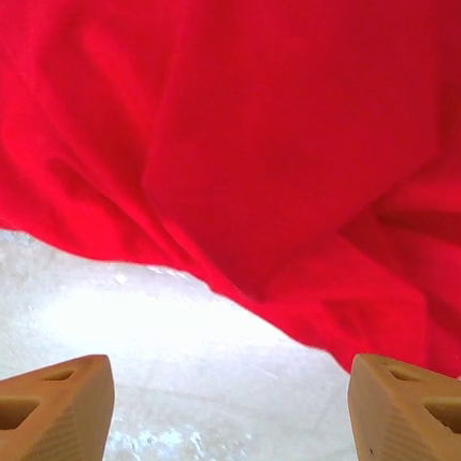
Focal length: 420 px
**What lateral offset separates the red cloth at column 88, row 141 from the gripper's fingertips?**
Left: 5.0 cm

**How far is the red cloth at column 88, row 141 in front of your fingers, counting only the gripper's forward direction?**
Approximately 7.5 cm

